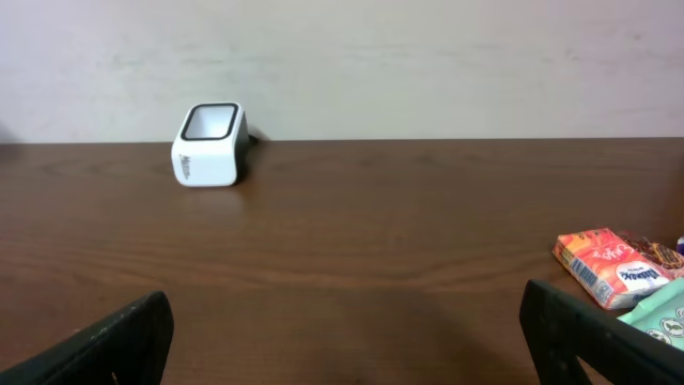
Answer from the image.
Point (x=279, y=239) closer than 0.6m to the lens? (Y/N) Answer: Y
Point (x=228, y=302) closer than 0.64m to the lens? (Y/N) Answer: Y
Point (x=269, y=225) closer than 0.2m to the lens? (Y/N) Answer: N
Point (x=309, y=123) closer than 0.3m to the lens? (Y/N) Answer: N
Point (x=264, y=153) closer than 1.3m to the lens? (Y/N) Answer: Y
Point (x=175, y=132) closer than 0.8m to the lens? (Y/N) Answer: Y
